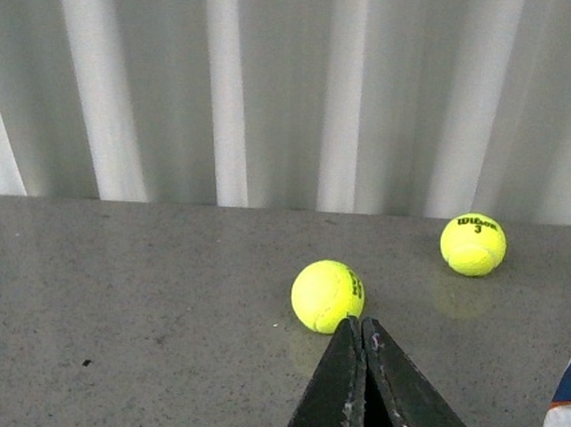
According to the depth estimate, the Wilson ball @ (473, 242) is 57 centimetres from the camera.
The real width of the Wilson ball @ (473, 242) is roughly 7 centimetres.
